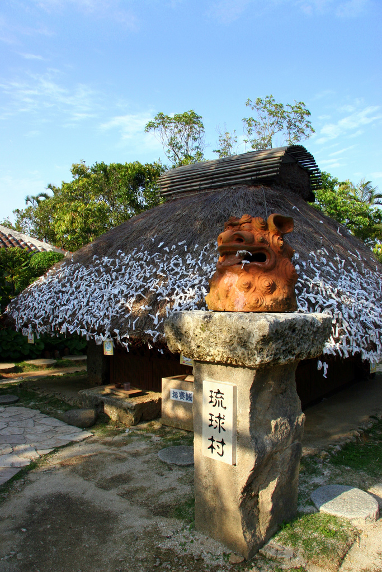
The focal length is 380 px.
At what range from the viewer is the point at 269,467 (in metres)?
2.93

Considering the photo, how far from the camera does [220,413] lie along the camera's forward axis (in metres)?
2.85

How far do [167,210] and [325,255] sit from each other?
3.46 meters

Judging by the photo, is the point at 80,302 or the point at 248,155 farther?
the point at 248,155

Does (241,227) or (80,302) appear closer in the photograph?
(241,227)

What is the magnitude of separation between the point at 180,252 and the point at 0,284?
5876mm

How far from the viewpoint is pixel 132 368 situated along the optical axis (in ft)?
23.7

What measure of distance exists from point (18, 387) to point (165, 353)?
375 cm

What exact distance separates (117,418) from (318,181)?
6.80 meters

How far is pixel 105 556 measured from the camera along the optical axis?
2824 millimetres

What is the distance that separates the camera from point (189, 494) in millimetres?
3742

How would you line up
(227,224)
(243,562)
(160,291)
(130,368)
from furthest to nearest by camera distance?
1. (130,368)
2. (160,291)
3. (227,224)
4. (243,562)

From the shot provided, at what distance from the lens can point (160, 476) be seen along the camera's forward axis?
4.18 meters

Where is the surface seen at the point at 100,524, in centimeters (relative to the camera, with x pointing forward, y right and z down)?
(325, -78, 204)

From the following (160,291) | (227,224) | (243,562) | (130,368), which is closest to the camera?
(243,562)

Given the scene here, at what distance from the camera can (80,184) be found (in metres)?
15.8

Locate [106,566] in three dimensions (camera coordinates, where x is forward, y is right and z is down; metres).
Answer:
(2.71, -0.60, 2.01)

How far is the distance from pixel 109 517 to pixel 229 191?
230 inches

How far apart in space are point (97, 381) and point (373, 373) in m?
6.54

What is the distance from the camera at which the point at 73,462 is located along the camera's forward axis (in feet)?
14.9

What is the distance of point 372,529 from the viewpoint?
311 cm

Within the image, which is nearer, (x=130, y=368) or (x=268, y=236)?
(x=268, y=236)

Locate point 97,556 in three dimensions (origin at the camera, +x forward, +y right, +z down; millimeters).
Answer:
(2832, -697, 2017)
